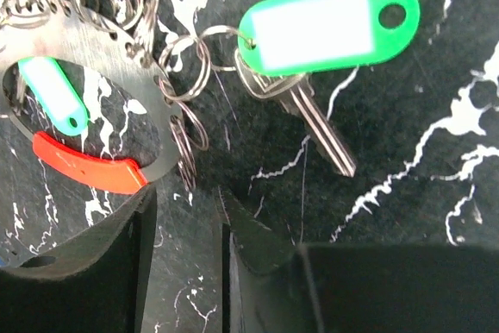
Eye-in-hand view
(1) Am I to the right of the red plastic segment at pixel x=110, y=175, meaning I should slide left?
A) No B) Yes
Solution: B
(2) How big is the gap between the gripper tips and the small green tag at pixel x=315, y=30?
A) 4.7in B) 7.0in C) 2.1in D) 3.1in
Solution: D
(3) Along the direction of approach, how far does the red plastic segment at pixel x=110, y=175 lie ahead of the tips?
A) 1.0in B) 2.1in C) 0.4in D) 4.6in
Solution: A
